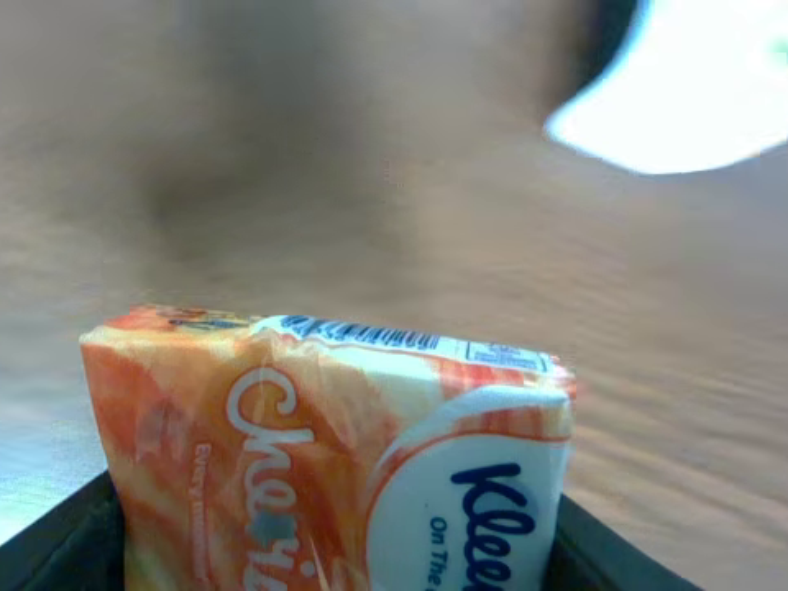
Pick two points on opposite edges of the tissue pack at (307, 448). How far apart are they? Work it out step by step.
Physical size ≈ 6.4 cm
Opposite edges: (104, 448), (567, 448)
Apparent size = 567 - 104 = 463 px
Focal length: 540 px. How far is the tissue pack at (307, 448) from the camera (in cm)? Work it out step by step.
Distance = focal length × physical size / apparent size = 540 × 6.4 / 463 = 7.5 cm
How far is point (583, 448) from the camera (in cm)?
30.5
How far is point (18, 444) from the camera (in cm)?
19.9
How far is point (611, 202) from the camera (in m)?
0.35
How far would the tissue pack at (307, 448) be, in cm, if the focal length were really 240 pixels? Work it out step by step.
Distance = focal length × physical size / apparent size = 240 × 6.4 / 463 = 3.3 cm
